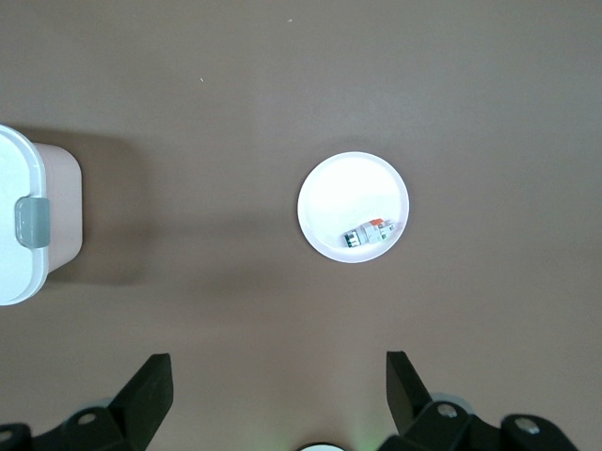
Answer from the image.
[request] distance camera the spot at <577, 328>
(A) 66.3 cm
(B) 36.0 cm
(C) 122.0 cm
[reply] (A)
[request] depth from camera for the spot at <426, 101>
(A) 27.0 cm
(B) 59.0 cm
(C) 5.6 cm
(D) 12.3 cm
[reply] (B)
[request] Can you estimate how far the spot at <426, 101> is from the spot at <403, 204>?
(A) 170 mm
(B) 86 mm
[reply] (A)
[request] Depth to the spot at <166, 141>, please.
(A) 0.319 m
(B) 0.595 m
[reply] (B)
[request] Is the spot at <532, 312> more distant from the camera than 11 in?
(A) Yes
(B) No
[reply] (A)
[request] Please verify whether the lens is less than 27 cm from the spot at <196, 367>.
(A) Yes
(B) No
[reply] (B)
